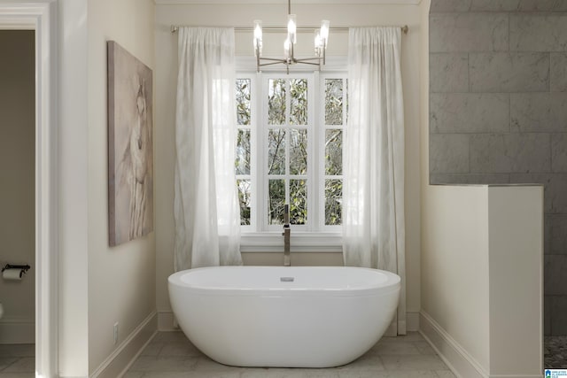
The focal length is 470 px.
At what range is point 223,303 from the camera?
120 inches

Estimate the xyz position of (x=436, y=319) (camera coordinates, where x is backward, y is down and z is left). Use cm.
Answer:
(-364, 102, -119)

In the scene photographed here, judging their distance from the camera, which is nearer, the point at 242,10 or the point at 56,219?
the point at 56,219

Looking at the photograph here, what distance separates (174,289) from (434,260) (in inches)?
79.5

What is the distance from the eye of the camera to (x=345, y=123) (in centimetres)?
408

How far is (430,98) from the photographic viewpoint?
3775mm

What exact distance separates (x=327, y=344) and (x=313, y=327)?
166 mm

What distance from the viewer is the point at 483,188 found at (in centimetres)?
278

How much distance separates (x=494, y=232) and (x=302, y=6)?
2.48 metres

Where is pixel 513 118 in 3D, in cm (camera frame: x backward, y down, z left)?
(-379, -57, -186)

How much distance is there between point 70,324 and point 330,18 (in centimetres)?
309

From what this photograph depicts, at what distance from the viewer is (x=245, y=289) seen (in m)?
3.03

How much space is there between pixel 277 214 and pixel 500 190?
200 cm

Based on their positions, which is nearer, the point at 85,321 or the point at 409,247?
the point at 85,321

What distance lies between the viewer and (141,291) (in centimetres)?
365

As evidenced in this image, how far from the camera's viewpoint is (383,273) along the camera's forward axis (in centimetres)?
352

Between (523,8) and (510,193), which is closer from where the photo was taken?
(510,193)

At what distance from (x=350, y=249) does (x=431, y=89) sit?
1.46 m

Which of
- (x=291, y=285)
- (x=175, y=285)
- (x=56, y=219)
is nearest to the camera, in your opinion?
(x=56, y=219)

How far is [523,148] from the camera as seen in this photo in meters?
3.79

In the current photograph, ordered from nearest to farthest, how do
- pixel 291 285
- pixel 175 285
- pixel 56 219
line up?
pixel 56 219, pixel 175 285, pixel 291 285

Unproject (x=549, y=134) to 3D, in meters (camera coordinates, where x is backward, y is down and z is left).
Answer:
(-3.80, -0.45, -2.17)

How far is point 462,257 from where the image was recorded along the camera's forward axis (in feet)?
10.3
